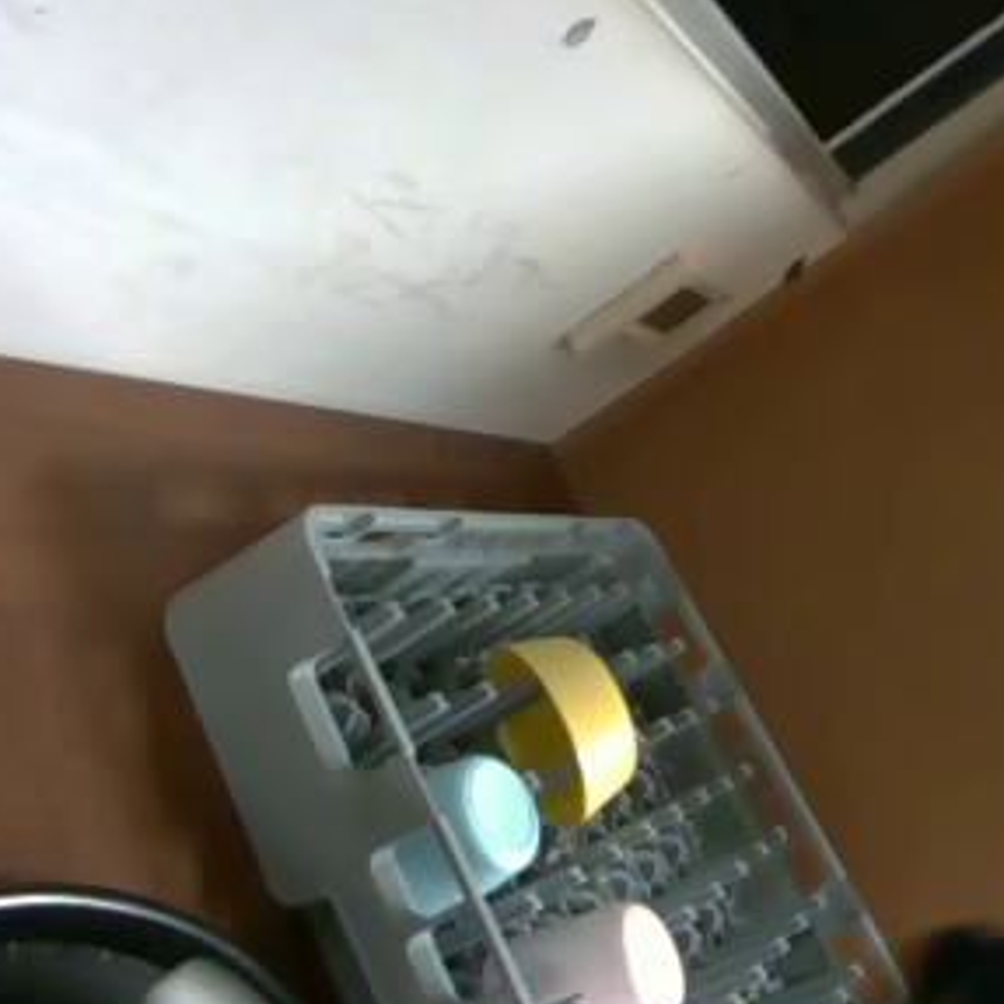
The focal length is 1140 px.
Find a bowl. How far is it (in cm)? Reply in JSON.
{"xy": [564, 718], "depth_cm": 65.3}
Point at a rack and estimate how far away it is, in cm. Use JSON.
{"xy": [281, 631], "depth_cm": 56.0}
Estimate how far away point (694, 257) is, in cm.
93.6
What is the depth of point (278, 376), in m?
0.79
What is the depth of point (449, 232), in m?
0.72
